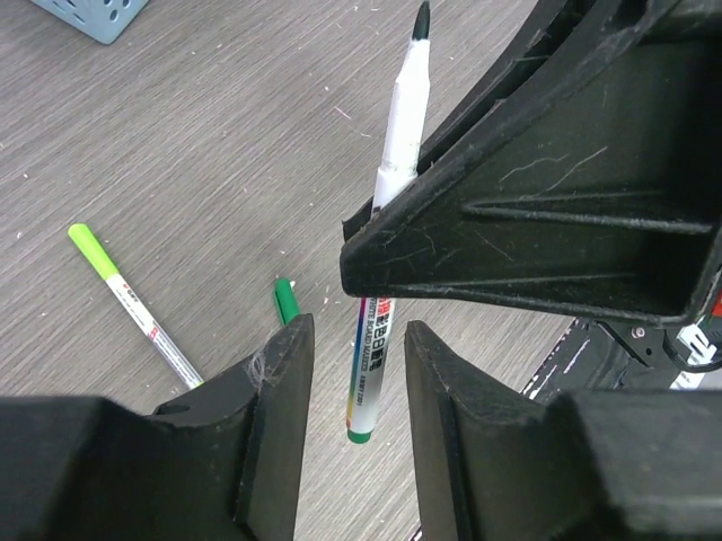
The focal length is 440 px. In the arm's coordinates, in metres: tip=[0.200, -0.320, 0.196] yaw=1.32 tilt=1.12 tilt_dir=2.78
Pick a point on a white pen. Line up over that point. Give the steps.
White pen: pixel (395, 175)
Going straight down, the gripper lands at: (355, 322)
Error right in the image ≈ -0.003 m
Error up in the image ≈ 0.029 m
Image right, in the arm's axes = (cos(yaw), sin(yaw)) = (cos(1.32), sin(1.32)) = (0.248, 0.969)
Image up, in the arm's axes = (-sin(yaw), cos(yaw)) = (-0.969, 0.248)
Move = error right × image right + error up × image up = -0.003 × (0.248, 0.969) + 0.029 × (-0.969, 0.248) = (-0.029, 0.004) m
Target = tip + move = (0.200, -0.320) + (-0.029, 0.004) = (0.171, -0.316) m
Length of the move = √((-0.029)² + 0.004²) = 0.029 m
Already lined up (within 0.02 m)? 0.029 ≥ 0.02, so no
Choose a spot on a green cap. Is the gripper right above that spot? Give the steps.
Green cap: pixel (284, 298)
Going straight down, the gripper lands at: (355, 322)
Error right in the image ≈ -0.012 m
Error up in the image ≈ 0.036 m
Image right, in the arm's axes = (cos(yaw), sin(yaw)) = (cos(1.32), sin(1.32)) = (0.248, 0.969)
Image up, in the arm's axes = (-sin(yaw), cos(yaw)) = (-0.969, 0.248)
Move = error right × image right + error up × image up = -0.012 × (0.248, 0.969) + 0.036 × (-0.969, 0.248) = (-0.038, -0.003) m
Target = tip + move = (0.200, -0.320) + (-0.038, -0.003) = (0.162, -0.323) m
Length of the move = √((-0.038)² + (-0.003)²) = 0.038 m
Lined up (within 0.02 m)? 0.038 ≥ 0.02, so no
